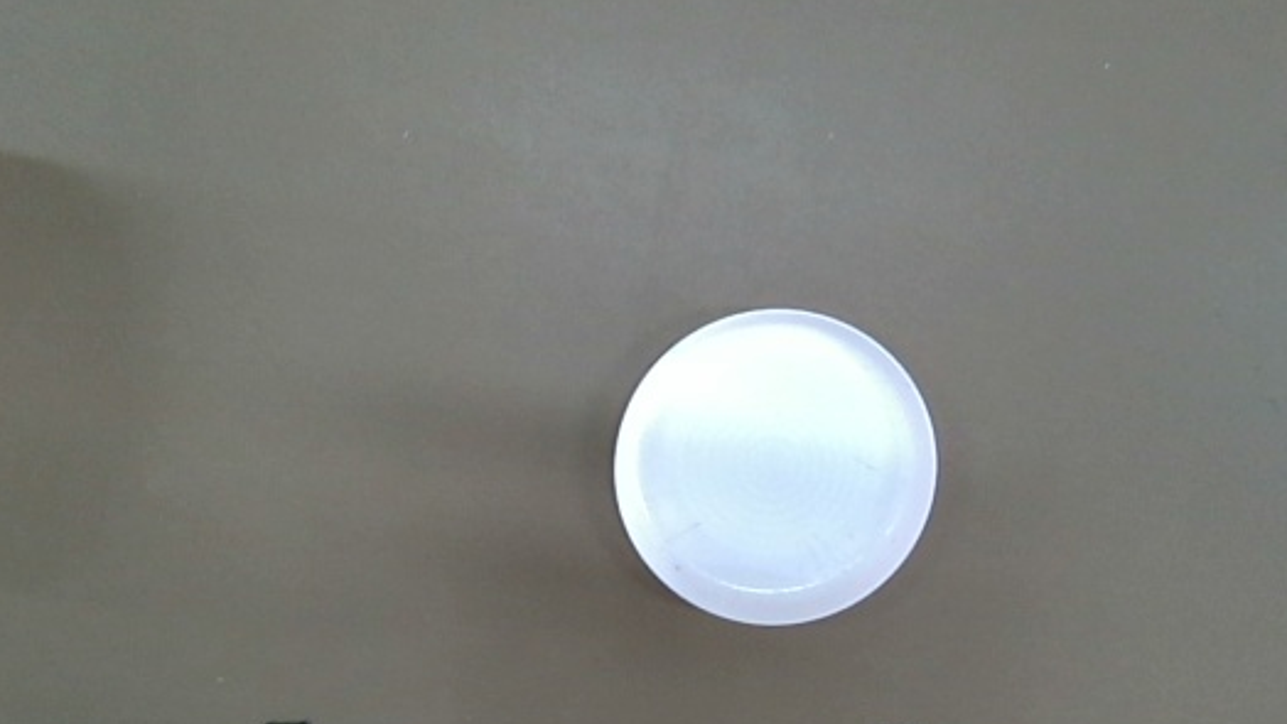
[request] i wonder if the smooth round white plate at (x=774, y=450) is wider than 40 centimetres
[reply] No.
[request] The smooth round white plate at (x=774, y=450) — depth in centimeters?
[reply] 55.5
